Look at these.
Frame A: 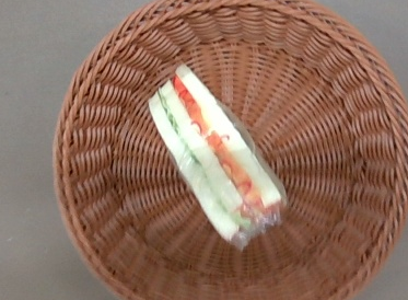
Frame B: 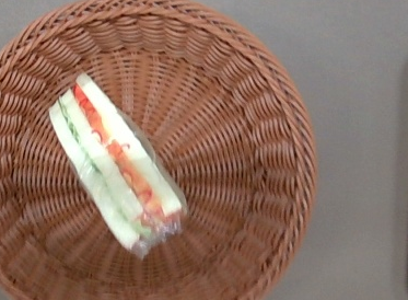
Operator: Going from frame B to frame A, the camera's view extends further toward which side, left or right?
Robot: Left.
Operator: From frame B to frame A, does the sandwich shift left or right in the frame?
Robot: Right.
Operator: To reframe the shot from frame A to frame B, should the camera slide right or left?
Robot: Right.
